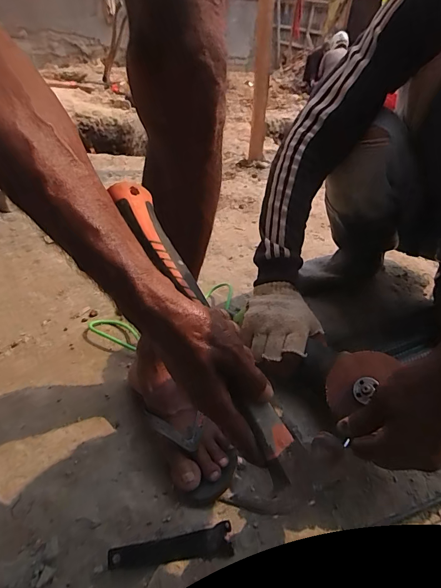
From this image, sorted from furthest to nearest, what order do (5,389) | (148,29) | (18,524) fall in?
1. (5,389)
2. (18,524)
3. (148,29)

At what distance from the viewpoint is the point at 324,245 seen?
109.7 centimetres

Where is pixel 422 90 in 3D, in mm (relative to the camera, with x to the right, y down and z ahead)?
(315, -317, 548)

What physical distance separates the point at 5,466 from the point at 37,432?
0.174 feet

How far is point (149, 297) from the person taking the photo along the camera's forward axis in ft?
0.854

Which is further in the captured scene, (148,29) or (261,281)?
(261,281)

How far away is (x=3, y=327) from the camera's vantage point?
734 millimetres

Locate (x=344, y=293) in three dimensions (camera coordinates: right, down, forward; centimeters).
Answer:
(30.8, -0.2, 87.3)

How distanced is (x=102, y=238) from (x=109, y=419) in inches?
14.09

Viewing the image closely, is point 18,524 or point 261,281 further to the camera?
point 261,281

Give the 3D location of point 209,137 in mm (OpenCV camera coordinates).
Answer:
(-12, -166, 373)

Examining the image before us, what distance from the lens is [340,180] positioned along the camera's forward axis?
593mm

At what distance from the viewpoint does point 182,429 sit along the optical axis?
470 mm

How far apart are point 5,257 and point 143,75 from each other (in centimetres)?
80.7

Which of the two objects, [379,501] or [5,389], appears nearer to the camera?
[379,501]

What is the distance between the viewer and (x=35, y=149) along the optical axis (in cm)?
24.8

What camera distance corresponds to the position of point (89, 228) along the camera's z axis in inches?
10.09

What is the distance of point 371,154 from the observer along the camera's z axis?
53.5 centimetres

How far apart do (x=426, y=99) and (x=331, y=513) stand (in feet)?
2.029

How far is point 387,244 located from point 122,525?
736 mm

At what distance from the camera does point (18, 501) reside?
422mm

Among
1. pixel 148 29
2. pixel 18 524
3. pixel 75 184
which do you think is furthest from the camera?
pixel 18 524
